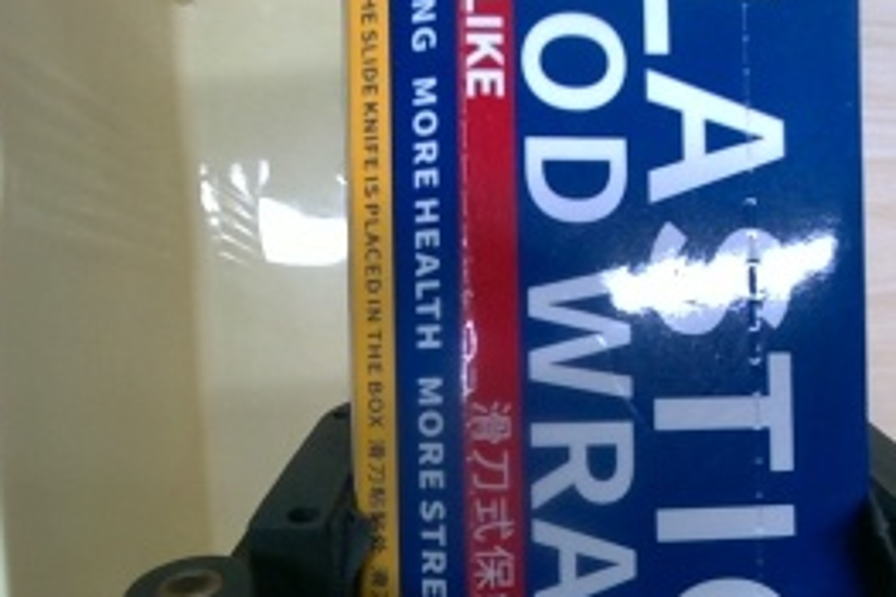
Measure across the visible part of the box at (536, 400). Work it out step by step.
Actual size ≈ 5.5 cm
Edge pixels: (355, 403), (862, 397)
Apparent size = √((862 − 355)² + (403 − 397)²) = 507 px
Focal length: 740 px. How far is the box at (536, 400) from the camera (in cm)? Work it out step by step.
Distance = focal length × actual size ÷ apparent size = 740 × 5.5 ÷ 507 = 8.0 cm
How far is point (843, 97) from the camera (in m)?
0.080
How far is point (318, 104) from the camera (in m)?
0.320
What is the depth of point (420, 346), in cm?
7.8
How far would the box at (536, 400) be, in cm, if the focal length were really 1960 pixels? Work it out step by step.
Distance = focal length × actual size ÷ apparent size = 1960 × 5.5 ÷ 507 = 21.3 cm
